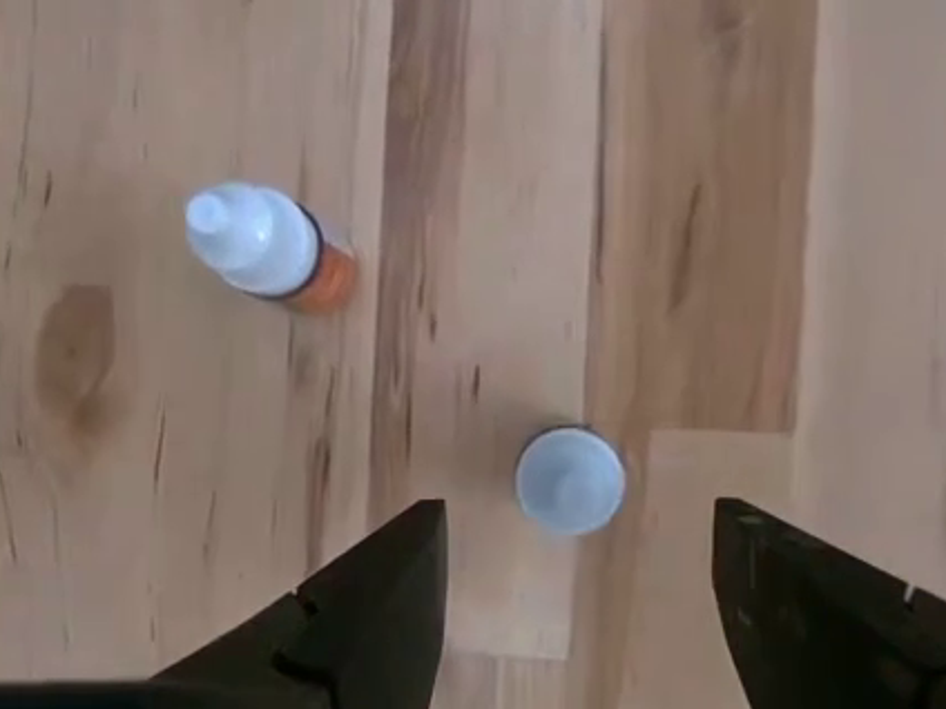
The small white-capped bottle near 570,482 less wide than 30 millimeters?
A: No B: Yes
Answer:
B
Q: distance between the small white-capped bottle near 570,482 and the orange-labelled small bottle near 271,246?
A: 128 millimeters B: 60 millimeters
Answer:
B
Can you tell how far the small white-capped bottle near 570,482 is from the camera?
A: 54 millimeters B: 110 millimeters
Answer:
B
